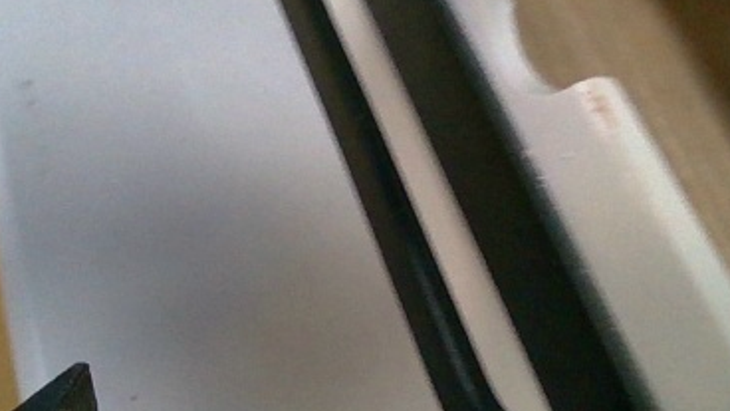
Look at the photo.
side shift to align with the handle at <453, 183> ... 19 millimetres right
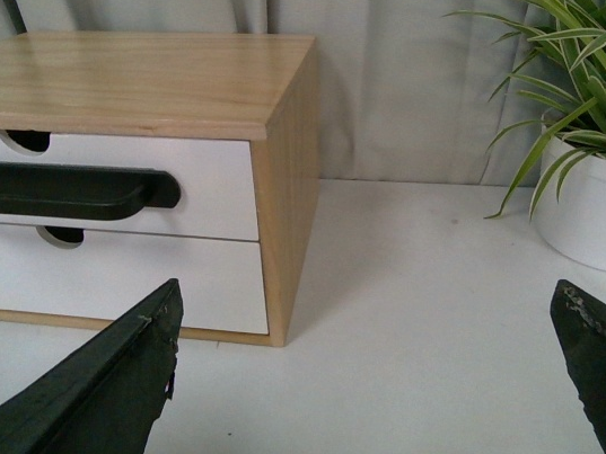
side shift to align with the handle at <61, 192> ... 180 millimetres left
